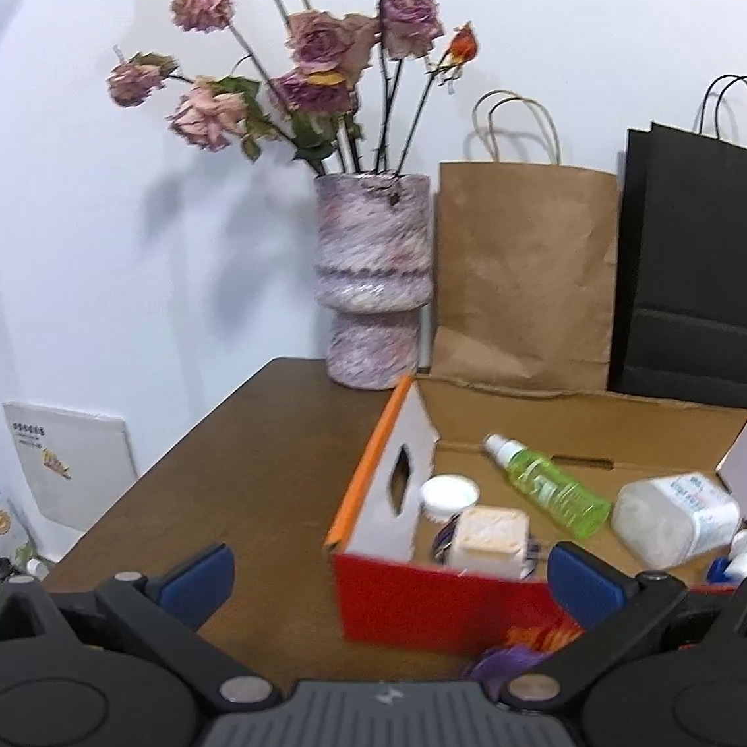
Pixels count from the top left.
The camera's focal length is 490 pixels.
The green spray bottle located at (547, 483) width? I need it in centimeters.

3.3 centimeters

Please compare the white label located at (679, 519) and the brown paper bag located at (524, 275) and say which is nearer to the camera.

the white label

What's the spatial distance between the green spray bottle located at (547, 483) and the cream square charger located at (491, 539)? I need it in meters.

0.090 meters

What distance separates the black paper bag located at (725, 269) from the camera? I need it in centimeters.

41.0 centimeters

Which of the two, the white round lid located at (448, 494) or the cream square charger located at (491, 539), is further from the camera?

the white round lid

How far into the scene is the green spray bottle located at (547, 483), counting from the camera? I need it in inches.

13.6 inches

